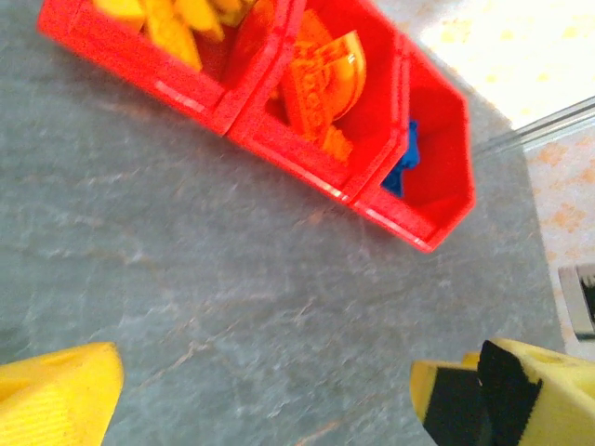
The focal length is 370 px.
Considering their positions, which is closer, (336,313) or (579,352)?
(336,313)

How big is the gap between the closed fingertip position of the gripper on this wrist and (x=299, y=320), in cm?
20.1

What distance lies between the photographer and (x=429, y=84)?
39.2 cm

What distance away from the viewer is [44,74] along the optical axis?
0.220 metres

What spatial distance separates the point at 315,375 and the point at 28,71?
0.924ft

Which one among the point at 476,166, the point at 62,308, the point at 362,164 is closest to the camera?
the point at 62,308

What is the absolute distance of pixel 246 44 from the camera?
266 millimetres

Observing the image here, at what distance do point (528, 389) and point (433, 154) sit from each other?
0.374 metres

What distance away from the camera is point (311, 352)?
289 mm

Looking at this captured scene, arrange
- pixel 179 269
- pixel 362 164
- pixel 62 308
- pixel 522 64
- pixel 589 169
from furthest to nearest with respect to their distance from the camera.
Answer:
1. pixel 589 169
2. pixel 522 64
3. pixel 362 164
4. pixel 179 269
5. pixel 62 308

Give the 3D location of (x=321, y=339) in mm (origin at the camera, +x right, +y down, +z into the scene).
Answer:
(23, 94, 297)

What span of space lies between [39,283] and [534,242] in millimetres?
733

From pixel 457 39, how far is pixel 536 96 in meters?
0.245

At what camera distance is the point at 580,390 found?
0.065m

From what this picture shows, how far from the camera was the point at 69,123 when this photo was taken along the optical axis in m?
0.221

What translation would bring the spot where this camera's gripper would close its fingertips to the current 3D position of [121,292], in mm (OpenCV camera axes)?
(-103, 6, 122)

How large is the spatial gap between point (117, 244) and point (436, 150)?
34.3 cm

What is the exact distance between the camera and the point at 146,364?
0.701 feet

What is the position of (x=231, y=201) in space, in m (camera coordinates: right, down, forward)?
(-0.046, -0.017, 0.279)

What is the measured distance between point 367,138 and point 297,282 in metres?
0.136

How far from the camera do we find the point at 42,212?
201 mm

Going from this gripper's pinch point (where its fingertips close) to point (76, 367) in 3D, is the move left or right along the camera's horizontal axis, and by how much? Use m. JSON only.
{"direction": "left", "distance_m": 0.048}

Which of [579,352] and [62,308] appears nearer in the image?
[62,308]

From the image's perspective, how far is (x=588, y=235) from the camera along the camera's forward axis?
2.174ft

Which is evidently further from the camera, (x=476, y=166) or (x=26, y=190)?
(x=476, y=166)

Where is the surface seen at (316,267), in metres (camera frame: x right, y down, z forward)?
(0.020, 0.037, 0.315)

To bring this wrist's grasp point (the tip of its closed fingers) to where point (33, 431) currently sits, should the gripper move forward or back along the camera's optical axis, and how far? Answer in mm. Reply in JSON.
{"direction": "back", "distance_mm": 27}
